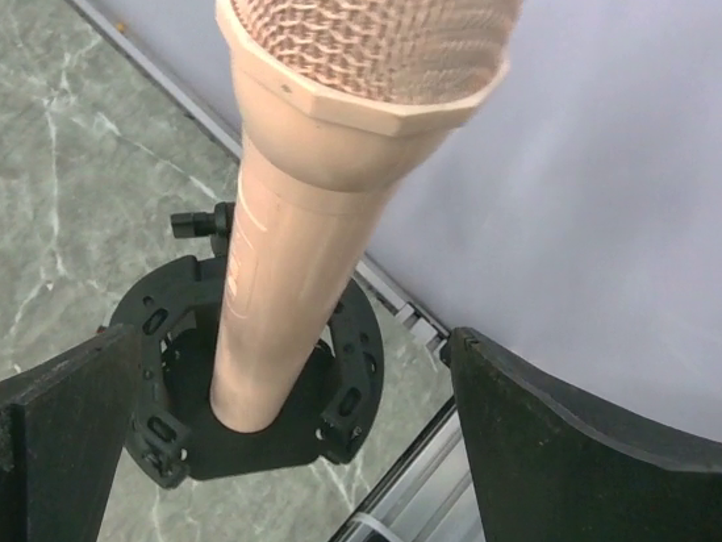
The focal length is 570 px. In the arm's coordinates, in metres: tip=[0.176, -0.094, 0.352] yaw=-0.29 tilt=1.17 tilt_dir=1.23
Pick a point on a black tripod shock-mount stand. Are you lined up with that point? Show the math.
Black tripod shock-mount stand: at (180, 443)
Going straight down, the gripper lands at: (262, 409)
Offset right in the image ~ -0.033 m
Offset up in the image ~ -0.026 m
Image right, in the arm's axes = (cos(yaw), sin(yaw)) = (cos(-0.29), sin(-0.29)) = (0.958, -0.286)
Image up, in the arm's axes = (-sin(yaw), cos(yaw)) = (0.286, 0.958)
Move = offset right * image right + offset up * image up = -0.033 * (0.958, -0.286) + (-0.026) * (0.286, 0.958) = (-0.039, -0.015) m
Goal = tip + move = (0.176, -0.094) + (-0.039, -0.015) = (0.137, -0.109) m
Length of the move = sqrt((-0.039)**2 + (-0.015)**2) = 0.042 m
Lined up (within 0.02 m)? 0.042 >= 0.02, so no
